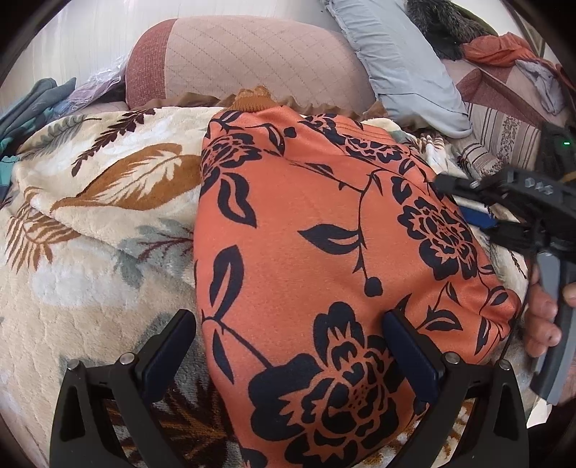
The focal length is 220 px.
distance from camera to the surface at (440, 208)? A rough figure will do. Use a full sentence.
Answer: The surface at (440, 208) appears at a camera distance of 6 inches.
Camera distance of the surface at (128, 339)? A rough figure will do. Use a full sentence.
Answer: From the viewpoint of this photo, the surface at (128, 339) is 4 inches away.
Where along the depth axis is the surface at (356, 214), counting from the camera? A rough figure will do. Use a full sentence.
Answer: The distance from the camera to the surface at (356, 214) is 4 inches.
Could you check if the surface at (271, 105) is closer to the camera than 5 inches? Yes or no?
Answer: No
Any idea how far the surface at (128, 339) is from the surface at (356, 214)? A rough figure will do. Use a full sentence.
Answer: The surface at (356, 214) lies at a distance from the surface at (128, 339) of about 6 inches.
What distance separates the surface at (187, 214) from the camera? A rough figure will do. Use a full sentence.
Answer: By my estimate, the surface at (187, 214) is 6 inches from the camera.
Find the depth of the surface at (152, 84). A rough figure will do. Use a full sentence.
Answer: The image puts the surface at (152, 84) at a depth of 11 inches.
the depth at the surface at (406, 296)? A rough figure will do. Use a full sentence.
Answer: From the viewpoint of this photo, the surface at (406, 296) is 4 inches away.
